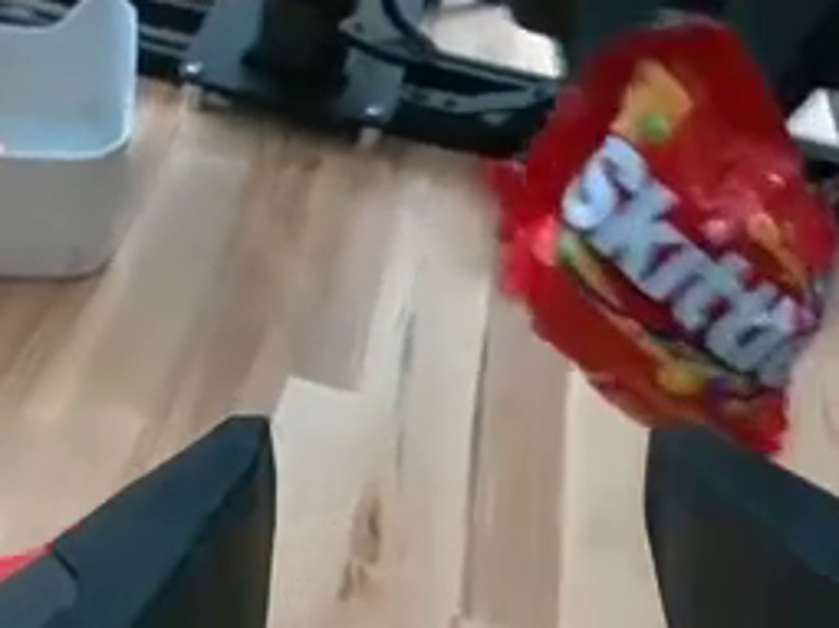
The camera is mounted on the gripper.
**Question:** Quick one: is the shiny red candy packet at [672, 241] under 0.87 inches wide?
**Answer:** no

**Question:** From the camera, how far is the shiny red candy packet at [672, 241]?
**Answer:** 5.5 inches

